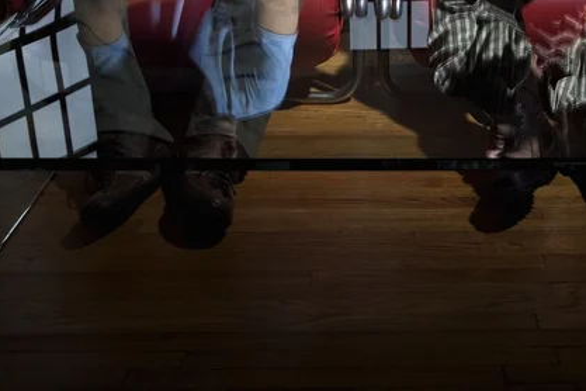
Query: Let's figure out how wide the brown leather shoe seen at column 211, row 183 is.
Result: approximately 0.3 feet
